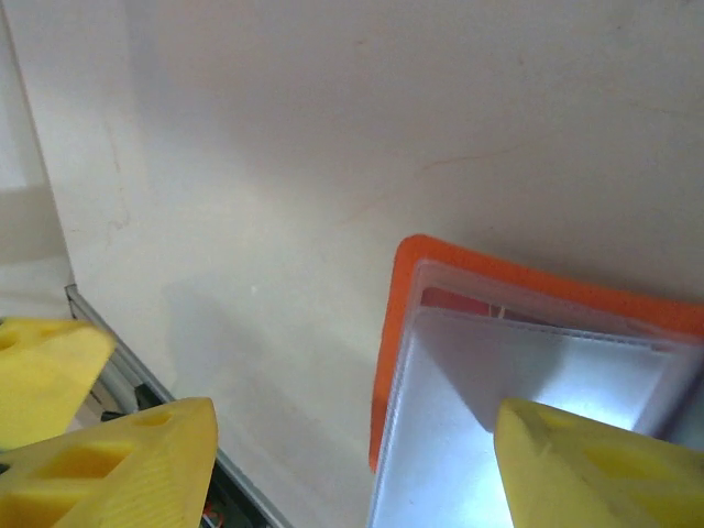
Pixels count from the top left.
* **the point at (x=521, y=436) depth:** 0.081 metres
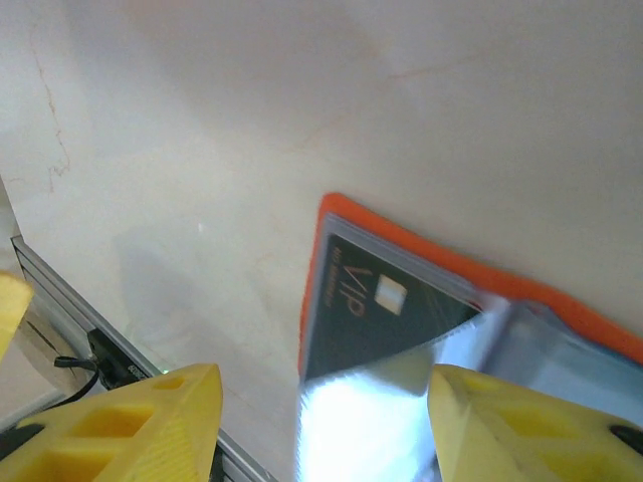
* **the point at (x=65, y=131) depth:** 0.265 metres
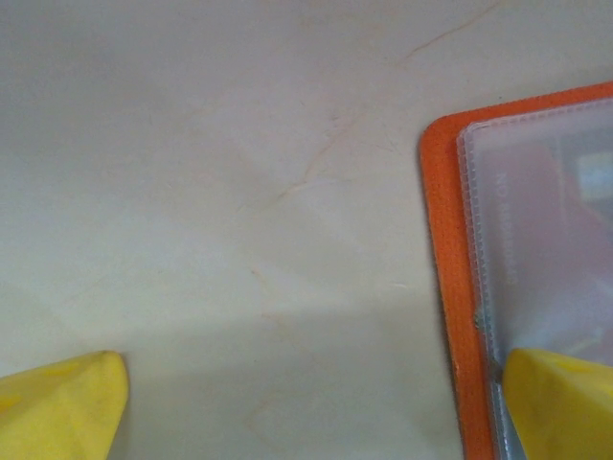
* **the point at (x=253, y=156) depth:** 0.091 metres
